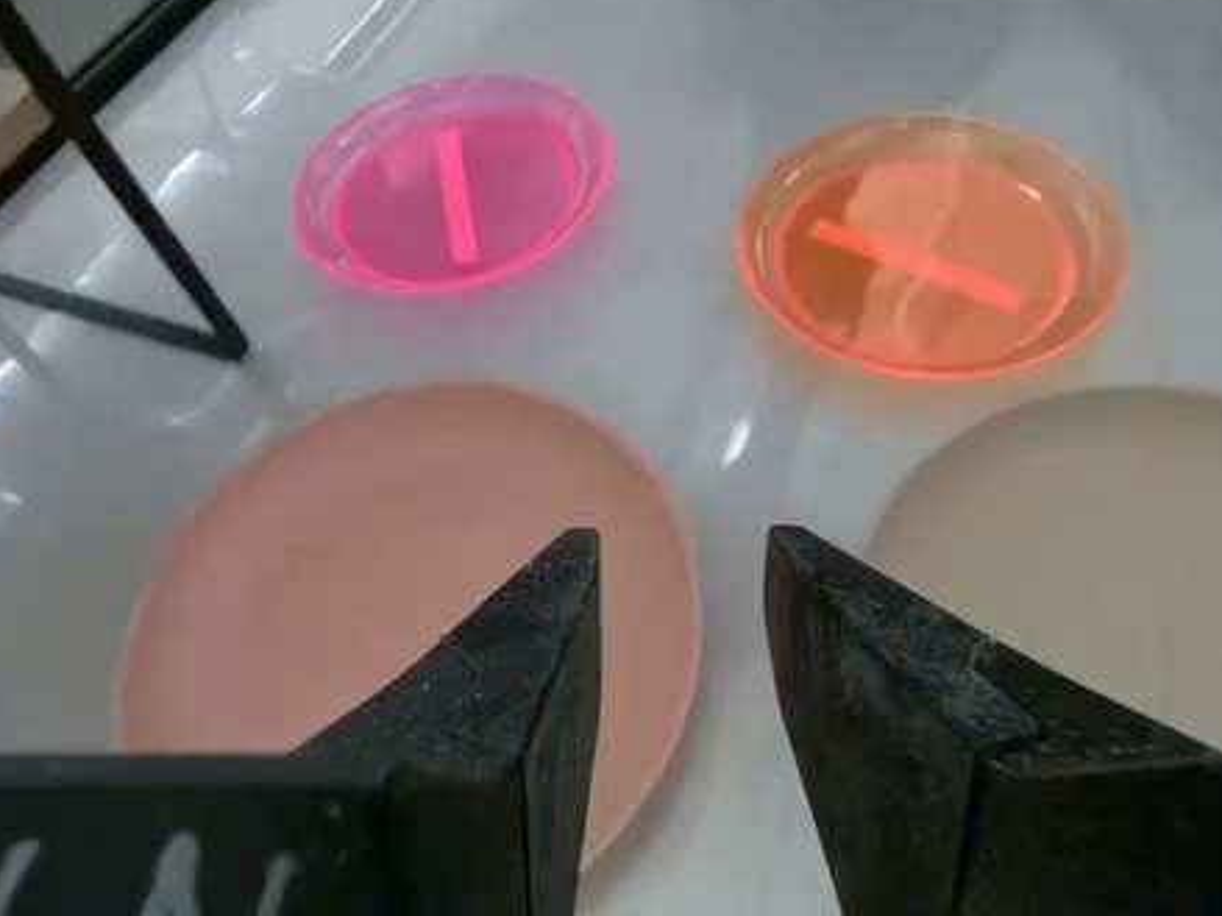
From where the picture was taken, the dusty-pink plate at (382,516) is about 34.0 centimeters away.
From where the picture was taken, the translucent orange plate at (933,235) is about 39.6 centimeters away.
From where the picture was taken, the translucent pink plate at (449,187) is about 45.2 centimeters away.
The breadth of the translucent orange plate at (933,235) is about 16.0 centimeters.
